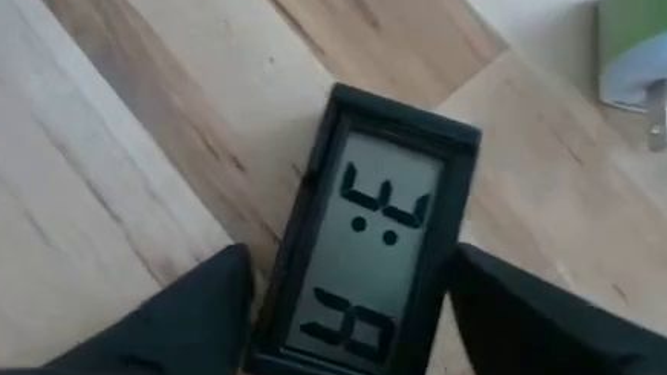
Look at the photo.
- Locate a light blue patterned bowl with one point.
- Not in this picture.
